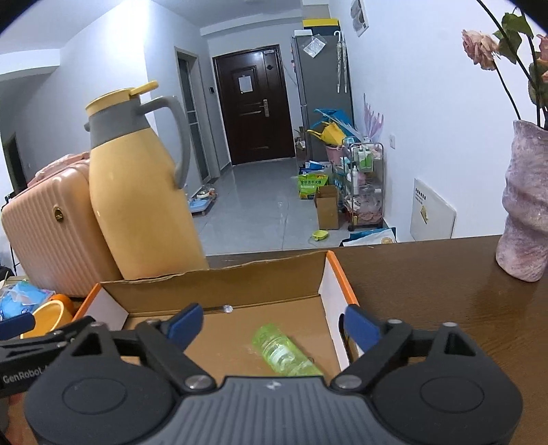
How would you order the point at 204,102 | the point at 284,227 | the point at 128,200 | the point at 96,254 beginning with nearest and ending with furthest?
the point at 128,200 < the point at 96,254 < the point at 284,227 < the point at 204,102

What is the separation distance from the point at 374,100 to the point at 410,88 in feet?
2.250

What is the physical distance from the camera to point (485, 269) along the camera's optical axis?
31.2cm

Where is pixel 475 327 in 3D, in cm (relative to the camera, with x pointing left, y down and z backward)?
(-25.1, 10.1, -23.3)

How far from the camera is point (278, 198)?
9.485 feet

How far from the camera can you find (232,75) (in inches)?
142.78

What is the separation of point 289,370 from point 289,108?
14.366 feet

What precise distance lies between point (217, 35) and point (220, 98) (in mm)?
1247

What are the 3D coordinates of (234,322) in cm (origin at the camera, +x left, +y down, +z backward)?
(5.2, 9.7, -31.5)

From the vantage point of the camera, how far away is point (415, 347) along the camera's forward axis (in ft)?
0.256

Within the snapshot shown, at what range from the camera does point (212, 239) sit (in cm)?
230.6

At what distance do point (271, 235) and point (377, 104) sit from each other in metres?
1.393

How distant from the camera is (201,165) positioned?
3639 millimetres

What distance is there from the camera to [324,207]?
6.482 feet

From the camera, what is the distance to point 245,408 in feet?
0.154

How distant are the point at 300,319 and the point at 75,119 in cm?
343.9

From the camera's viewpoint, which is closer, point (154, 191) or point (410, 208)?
point (154, 191)

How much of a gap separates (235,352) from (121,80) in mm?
2937

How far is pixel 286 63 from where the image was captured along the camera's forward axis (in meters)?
3.423

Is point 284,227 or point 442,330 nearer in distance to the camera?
point 442,330

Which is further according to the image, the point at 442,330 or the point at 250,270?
the point at 250,270

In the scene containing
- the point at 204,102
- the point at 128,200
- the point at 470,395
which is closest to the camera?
the point at 470,395

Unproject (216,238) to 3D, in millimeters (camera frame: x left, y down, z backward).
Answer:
(533, -83, -2312)
